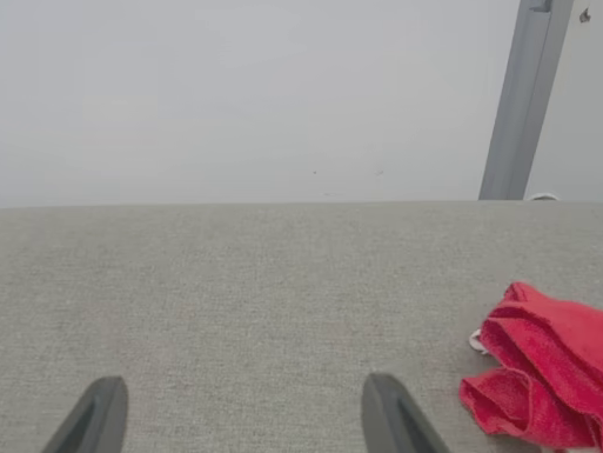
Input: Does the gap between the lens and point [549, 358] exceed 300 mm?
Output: Nope
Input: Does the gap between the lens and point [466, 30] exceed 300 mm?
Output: Yep
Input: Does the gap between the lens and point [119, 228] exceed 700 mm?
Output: Nope
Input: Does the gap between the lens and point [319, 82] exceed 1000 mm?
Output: Nope
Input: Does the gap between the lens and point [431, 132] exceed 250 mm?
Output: Yep
